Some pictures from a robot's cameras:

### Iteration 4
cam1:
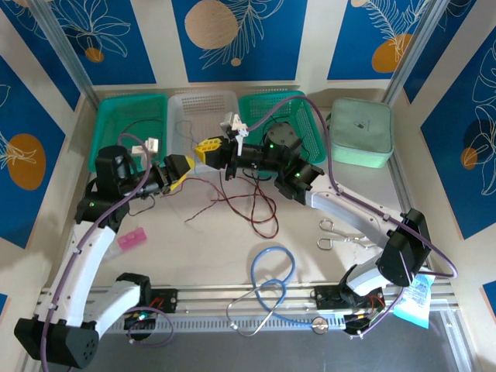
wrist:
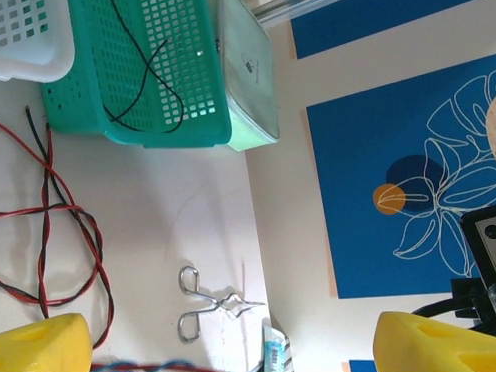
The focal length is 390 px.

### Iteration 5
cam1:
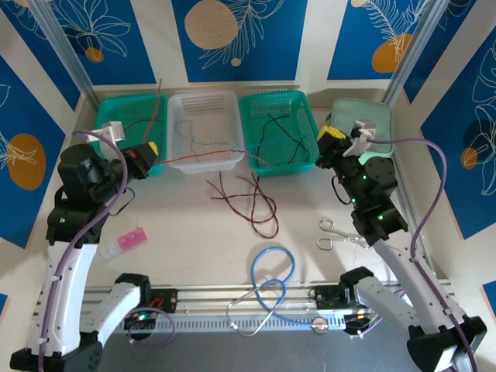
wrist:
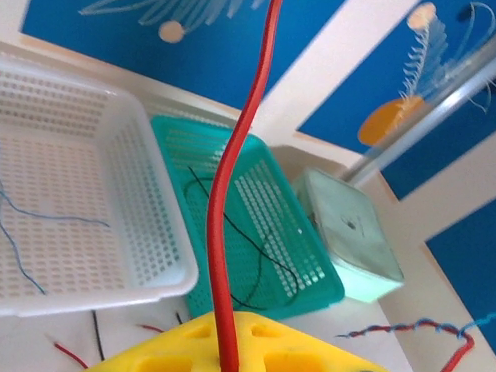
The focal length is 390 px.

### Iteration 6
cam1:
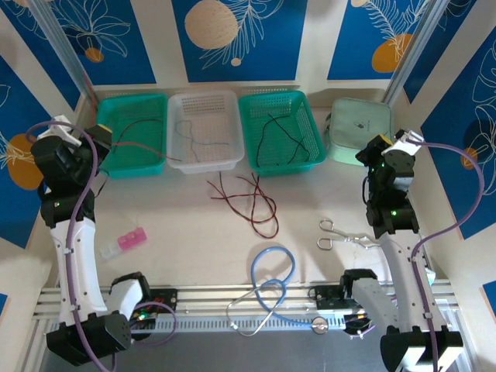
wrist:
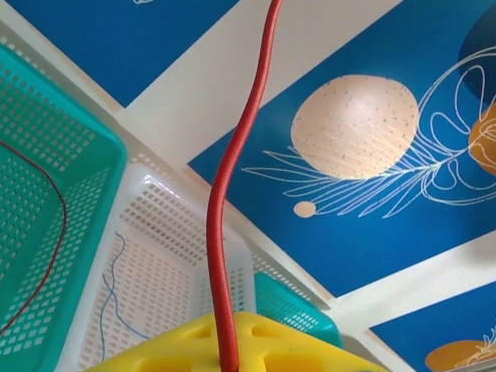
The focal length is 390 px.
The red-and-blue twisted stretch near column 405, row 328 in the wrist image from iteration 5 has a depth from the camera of 34 inches.
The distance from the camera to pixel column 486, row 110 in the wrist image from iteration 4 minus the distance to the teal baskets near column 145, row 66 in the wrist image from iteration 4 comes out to 6 inches.
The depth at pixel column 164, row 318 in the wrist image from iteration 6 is 22 inches.
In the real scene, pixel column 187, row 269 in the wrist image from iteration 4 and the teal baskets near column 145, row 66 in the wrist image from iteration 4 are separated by 12 inches, point to point.
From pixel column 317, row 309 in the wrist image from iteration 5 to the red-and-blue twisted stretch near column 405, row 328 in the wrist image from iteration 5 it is 16 inches.
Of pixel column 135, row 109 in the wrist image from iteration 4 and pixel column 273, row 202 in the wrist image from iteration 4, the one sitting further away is pixel column 273, row 202 in the wrist image from iteration 4.
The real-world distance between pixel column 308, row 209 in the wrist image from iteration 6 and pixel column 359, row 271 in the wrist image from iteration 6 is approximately 7 inches.
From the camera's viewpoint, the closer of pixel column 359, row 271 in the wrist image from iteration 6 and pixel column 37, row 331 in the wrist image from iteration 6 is pixel column 37, row 331 in the wrist image from iteration 6.
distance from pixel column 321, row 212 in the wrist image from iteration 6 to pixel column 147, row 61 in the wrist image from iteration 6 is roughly 14 inches
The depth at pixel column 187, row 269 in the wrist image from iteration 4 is 23 inches.
